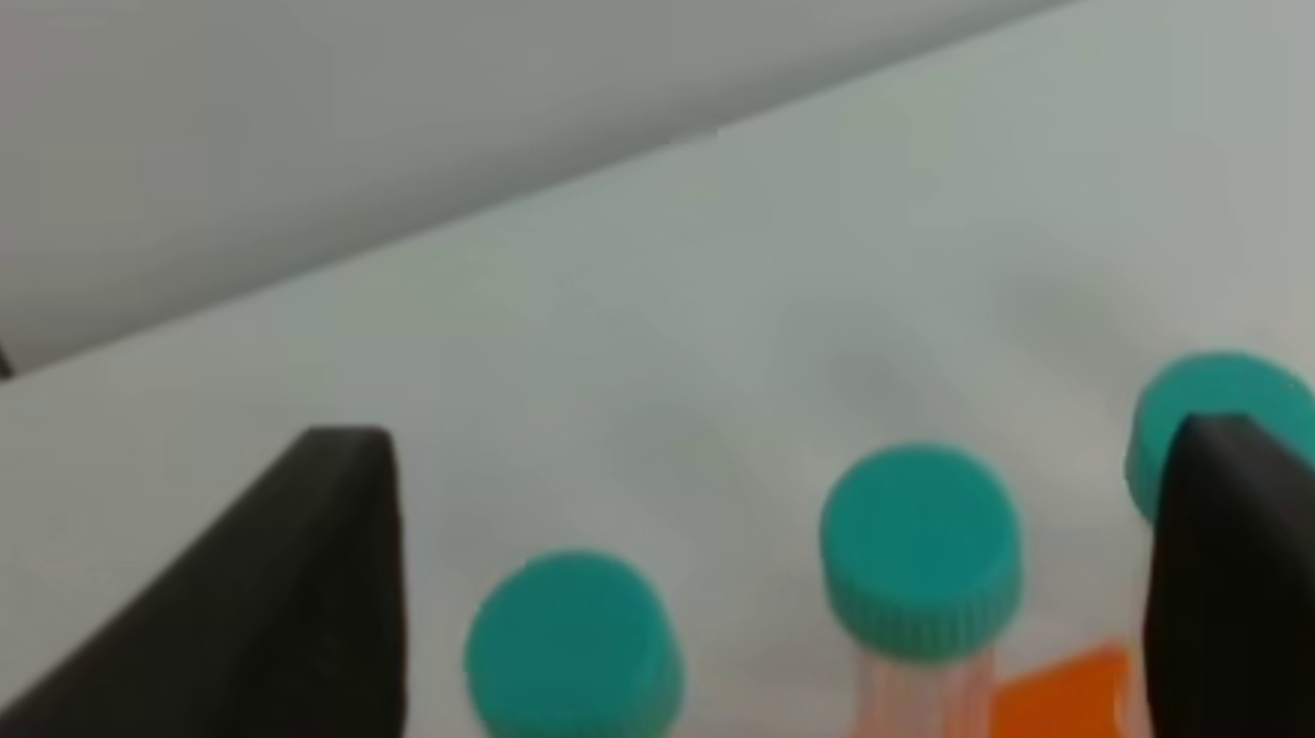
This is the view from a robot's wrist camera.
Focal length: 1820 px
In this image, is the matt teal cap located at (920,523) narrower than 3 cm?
Yes.
